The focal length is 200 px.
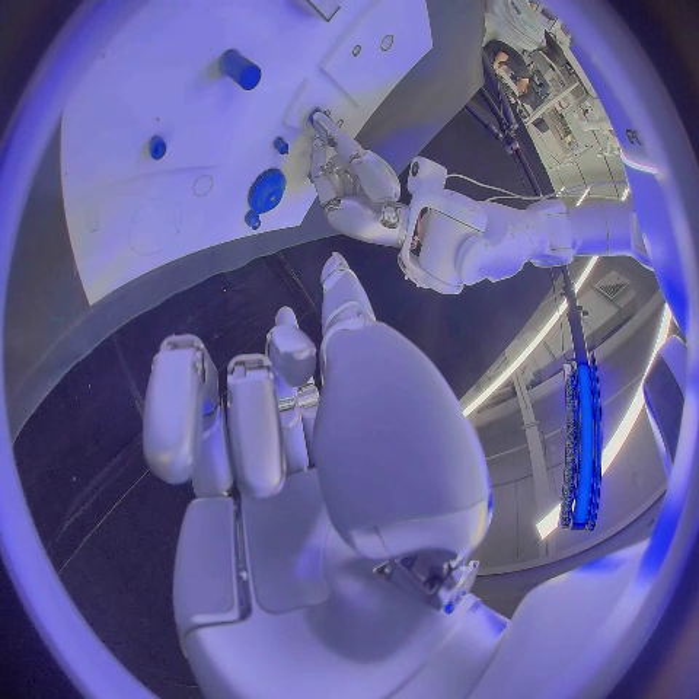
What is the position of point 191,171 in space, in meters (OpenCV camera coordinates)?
(-0.148, -0.140, 0.127)

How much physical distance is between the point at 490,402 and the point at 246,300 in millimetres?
3121

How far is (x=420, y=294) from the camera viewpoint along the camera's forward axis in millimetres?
1011

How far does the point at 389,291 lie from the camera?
3.399 feet

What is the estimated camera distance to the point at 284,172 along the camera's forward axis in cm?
24.0

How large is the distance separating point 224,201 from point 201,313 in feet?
2.172

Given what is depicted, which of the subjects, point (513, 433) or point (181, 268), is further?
point (513, 433)

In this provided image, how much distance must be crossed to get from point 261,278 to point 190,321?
0.375m

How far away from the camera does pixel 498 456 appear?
6.905 feet

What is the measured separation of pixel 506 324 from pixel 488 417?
197.9cm

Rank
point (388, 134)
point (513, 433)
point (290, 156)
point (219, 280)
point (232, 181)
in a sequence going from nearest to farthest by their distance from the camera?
point (232, 181) → point (290, 156) → point (388, 134) → point (219, 280) → point (513, 433)

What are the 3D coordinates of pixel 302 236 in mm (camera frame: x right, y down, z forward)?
(-103, -229, 463)

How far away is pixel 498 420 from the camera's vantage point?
230.9 cm

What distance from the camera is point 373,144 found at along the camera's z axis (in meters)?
0.332

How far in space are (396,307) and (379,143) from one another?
2.535 ft

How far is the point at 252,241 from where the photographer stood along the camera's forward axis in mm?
318

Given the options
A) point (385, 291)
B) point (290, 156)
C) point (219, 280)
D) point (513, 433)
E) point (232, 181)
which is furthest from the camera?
point (513, 433)

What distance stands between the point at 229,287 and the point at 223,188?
0.712m

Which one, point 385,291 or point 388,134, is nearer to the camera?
point 388,134

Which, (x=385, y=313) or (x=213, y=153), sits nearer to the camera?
(x=213, y=153)

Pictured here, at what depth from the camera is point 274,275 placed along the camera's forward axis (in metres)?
0.945

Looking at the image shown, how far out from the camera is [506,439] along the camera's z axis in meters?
2.116

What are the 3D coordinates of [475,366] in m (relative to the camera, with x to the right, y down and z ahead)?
(0.838, 0.086, 1.077)
